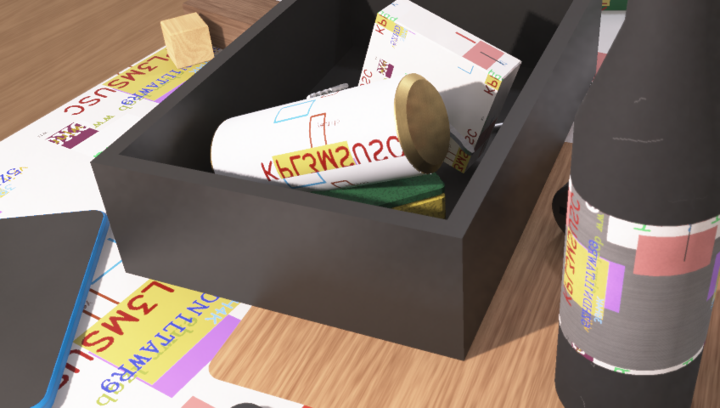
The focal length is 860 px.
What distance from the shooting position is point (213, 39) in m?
0.709

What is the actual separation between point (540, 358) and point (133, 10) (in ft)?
8.094

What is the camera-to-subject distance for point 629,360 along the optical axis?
13.33 inches

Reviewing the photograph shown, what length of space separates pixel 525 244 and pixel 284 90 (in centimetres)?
21.3

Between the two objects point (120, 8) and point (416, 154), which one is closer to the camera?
point (416, 154)

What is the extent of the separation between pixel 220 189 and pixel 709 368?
242 mm

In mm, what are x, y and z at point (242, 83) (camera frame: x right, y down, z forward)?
(-74, -76, 542)

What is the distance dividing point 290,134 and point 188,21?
0.870 feet

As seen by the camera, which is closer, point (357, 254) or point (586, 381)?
point (586, 381)

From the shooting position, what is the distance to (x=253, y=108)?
56.0cm

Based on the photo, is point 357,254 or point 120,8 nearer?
point 357,254

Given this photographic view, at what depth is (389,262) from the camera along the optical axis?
39.1 cm

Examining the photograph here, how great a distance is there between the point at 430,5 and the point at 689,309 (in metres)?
0.372

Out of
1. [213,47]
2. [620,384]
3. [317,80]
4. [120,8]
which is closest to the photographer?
[620,384]

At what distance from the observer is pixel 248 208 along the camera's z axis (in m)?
0.410

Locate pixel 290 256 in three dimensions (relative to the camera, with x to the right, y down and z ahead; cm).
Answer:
(-3.4, 2.5, 41.7)

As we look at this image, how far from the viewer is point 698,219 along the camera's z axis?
0.975 ft

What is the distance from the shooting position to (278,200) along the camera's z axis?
39.9cm

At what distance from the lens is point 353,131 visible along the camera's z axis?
438 mm

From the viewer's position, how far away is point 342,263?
0.405m

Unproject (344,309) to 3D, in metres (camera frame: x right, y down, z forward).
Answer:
(-0.008, 0.052, 0.424)

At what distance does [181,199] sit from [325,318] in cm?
9.4

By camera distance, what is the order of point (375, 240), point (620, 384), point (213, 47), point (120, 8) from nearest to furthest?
point (620, 384), point (375, 240), point (213, 47), point (120, 8)
